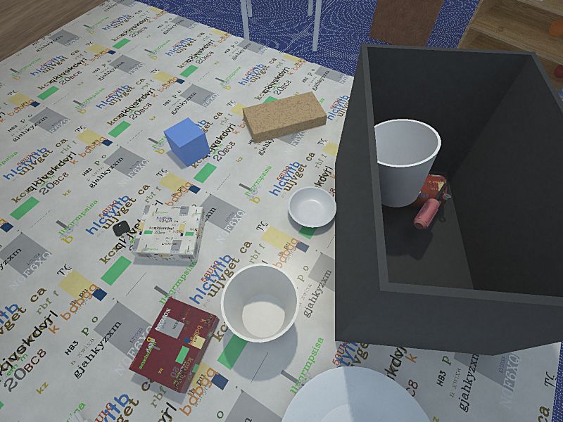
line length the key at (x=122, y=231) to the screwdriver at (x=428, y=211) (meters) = 0.452
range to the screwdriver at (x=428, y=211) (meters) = 0.421
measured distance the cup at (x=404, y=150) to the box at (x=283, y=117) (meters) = 0.246
